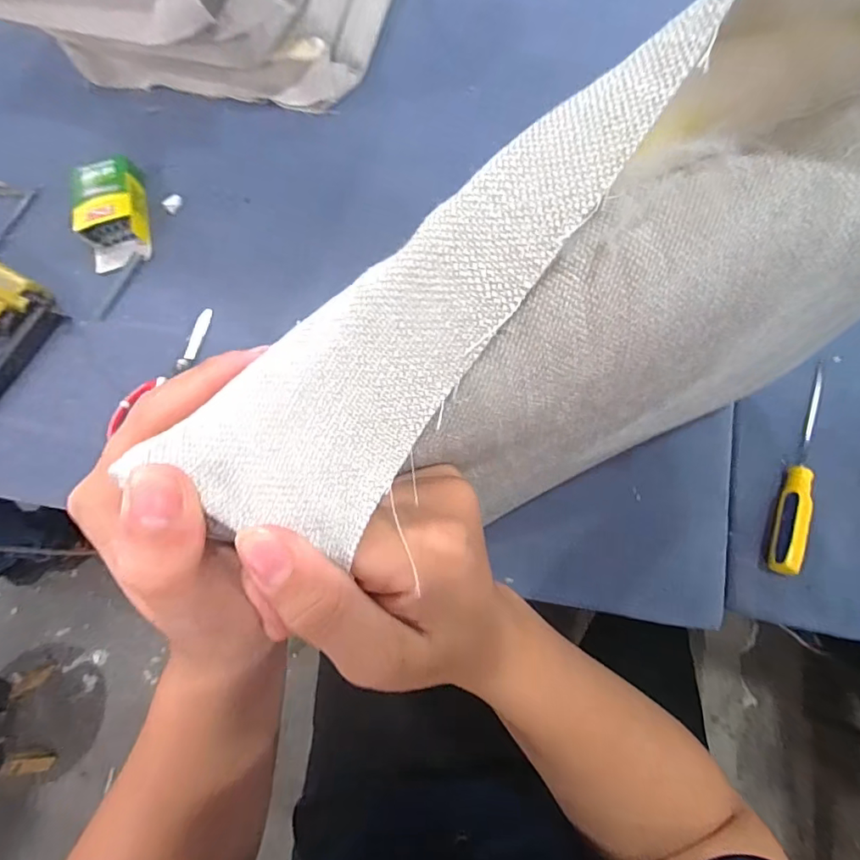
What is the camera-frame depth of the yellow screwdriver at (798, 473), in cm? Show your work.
Edges: (819, 363), (781, 575)
True size across the line of sight: about 22.5 cm
Size in pixels = sqrt((819 - 781)^2 + (575 - 363)^2) = 215 px
Focal length: about 490 px
Depth = focal length * true size / size in pixels = 490 * 22.5 / 215 = 51.3 cm
